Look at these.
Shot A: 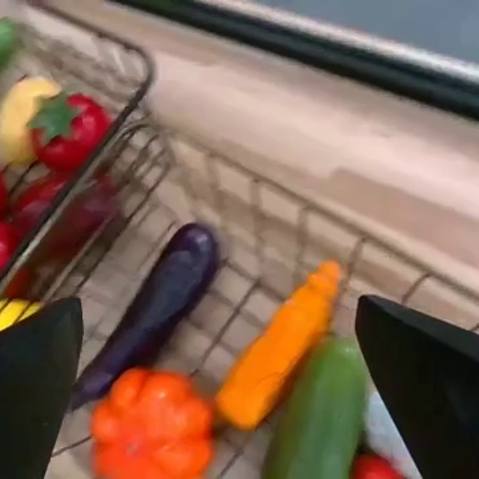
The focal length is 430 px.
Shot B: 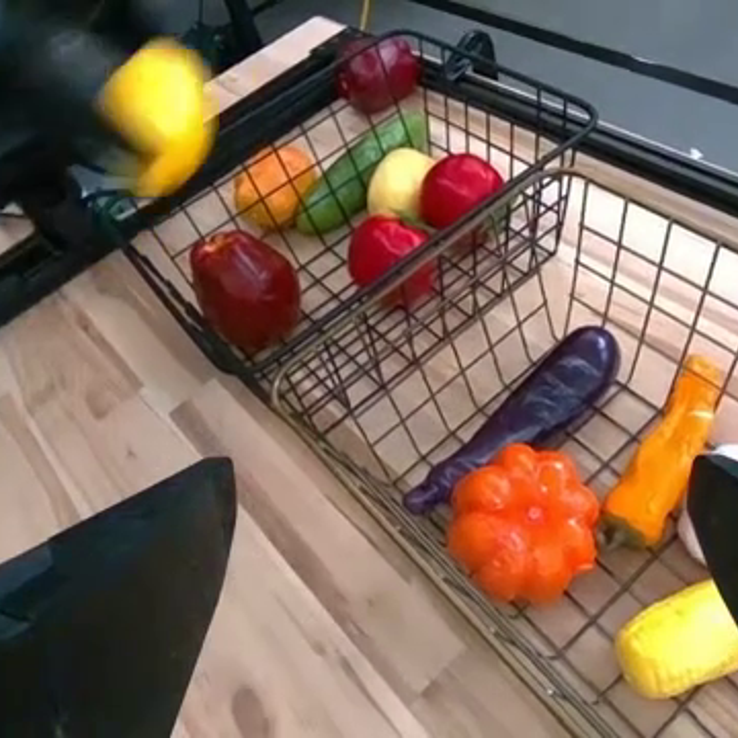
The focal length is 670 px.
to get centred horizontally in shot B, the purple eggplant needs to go left.
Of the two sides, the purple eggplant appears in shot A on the left.
